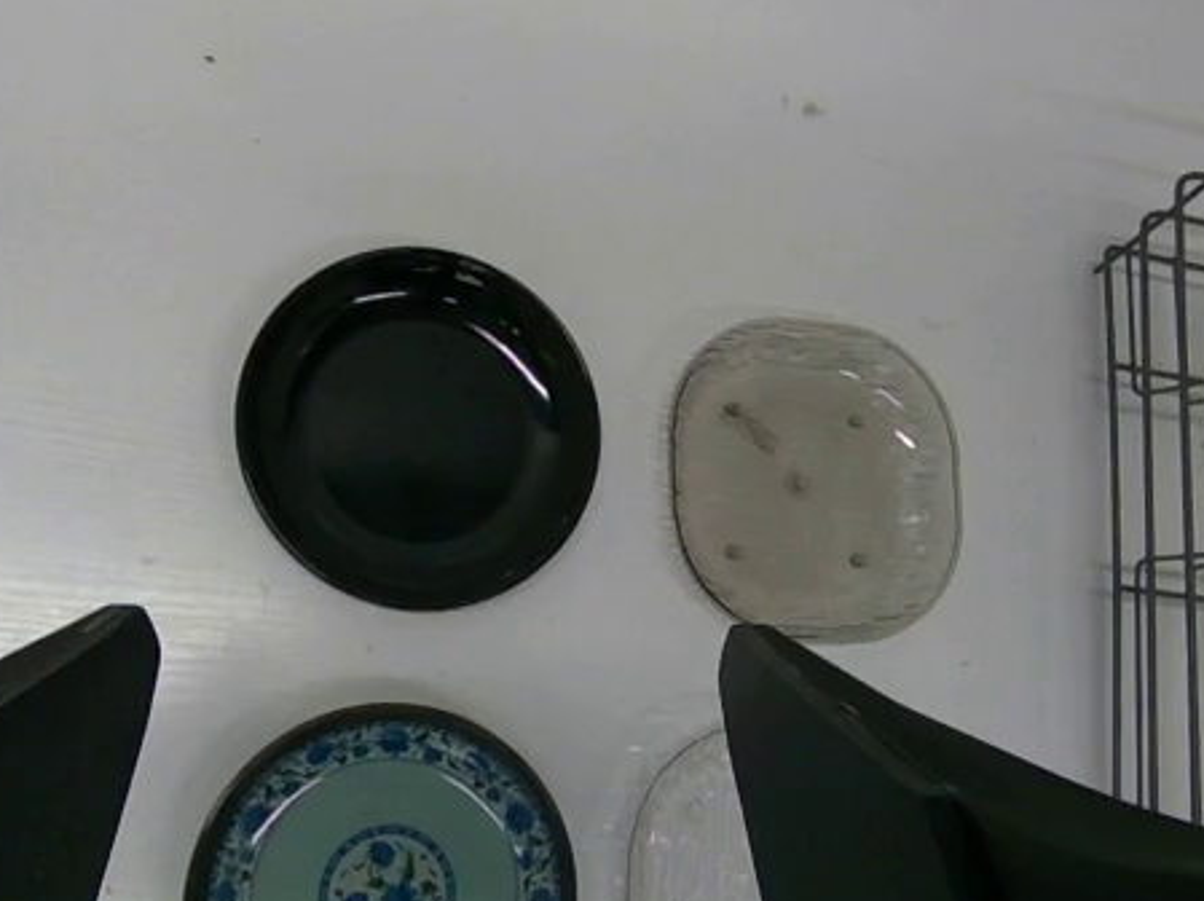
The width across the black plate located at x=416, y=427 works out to 15.0 cm.
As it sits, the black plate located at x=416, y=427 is 1.6 cm tall.
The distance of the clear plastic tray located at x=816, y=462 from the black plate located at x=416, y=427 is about 18.8 cm.
